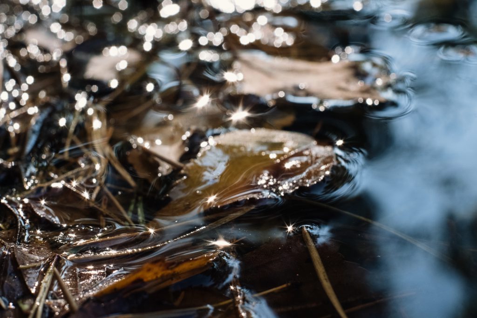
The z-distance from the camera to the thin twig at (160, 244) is 19.2 centimetres.
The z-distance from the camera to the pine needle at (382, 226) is 19.7 centimetres.
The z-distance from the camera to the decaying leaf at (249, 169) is 21.2 centimetres.
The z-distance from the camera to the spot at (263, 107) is 25.2 centimetres.
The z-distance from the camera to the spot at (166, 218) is 20.3 centimetres.
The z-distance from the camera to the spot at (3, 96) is 26.4 centimetres.
